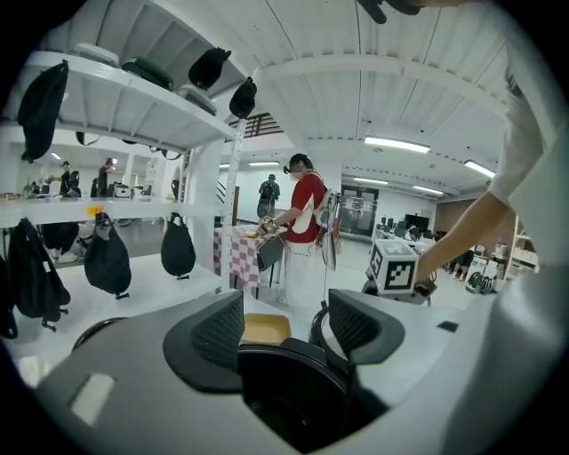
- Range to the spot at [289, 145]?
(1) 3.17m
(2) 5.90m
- 1
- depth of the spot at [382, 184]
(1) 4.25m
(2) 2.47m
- 1
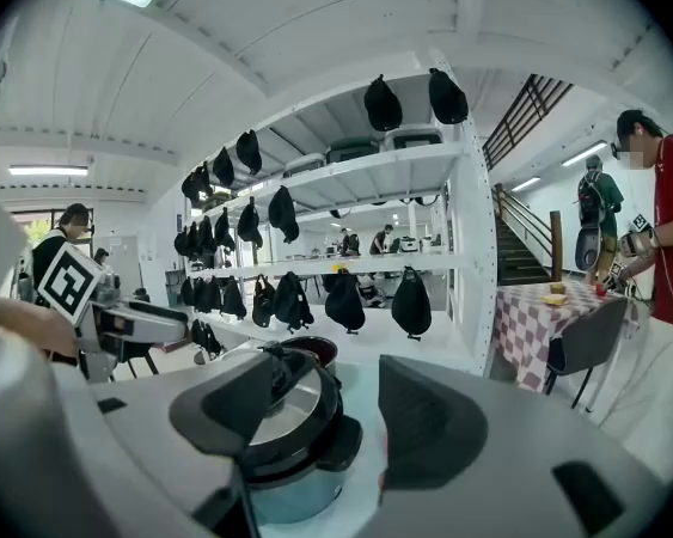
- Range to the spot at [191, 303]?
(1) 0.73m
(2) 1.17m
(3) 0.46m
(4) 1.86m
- 2
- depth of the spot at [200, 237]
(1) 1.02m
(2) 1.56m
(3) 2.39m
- 1
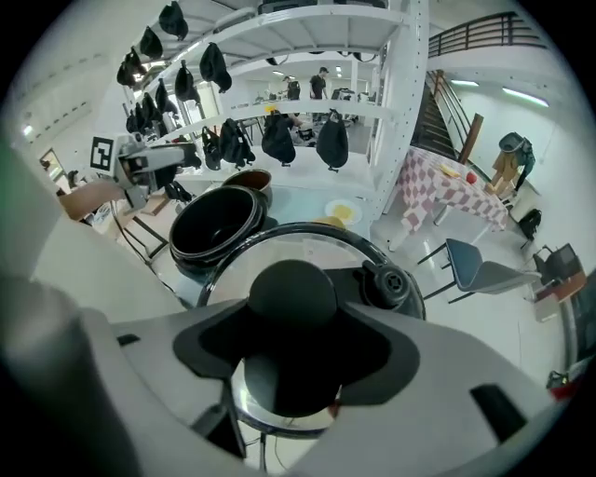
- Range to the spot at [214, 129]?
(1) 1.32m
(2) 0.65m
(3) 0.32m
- 2
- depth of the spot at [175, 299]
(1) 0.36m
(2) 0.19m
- 1
